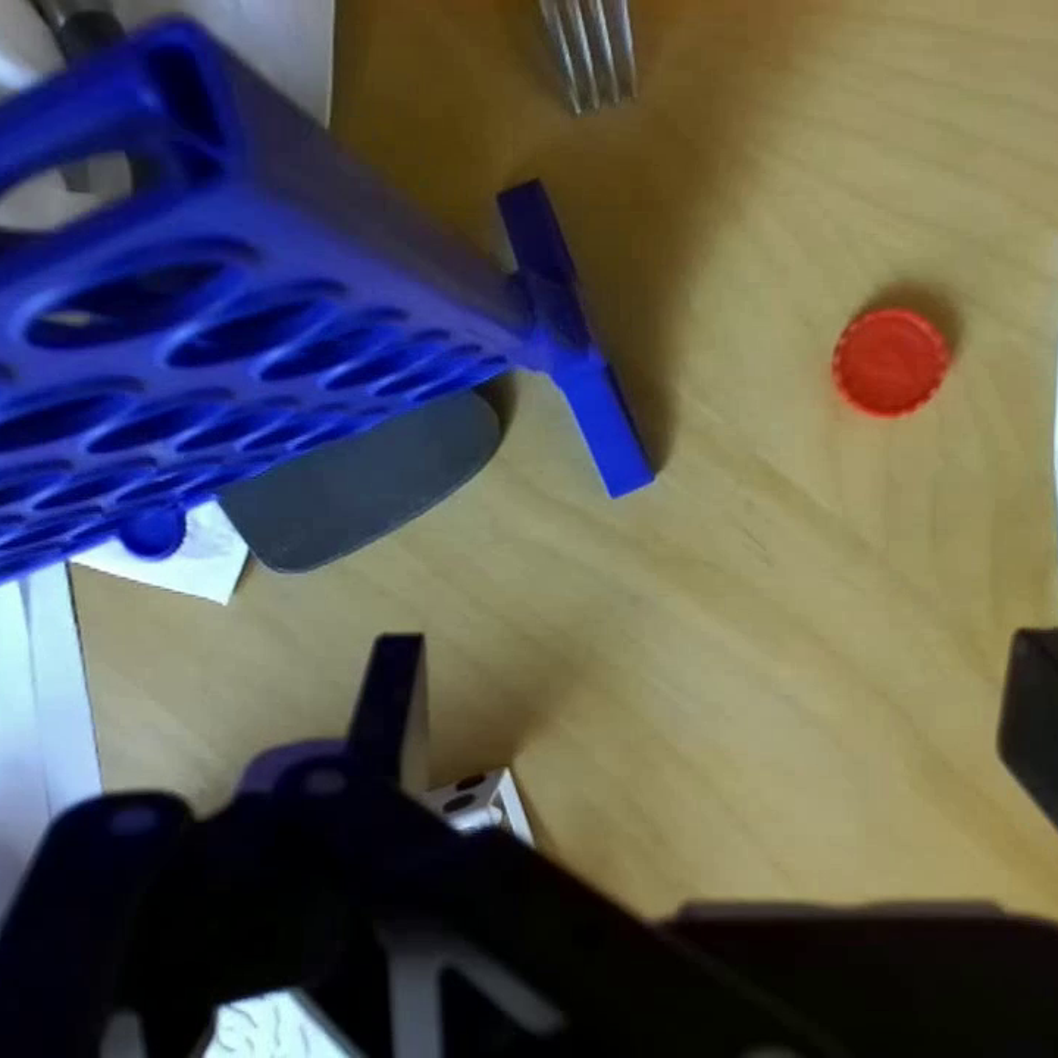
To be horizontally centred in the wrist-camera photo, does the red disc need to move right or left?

left

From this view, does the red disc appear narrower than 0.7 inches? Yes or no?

no

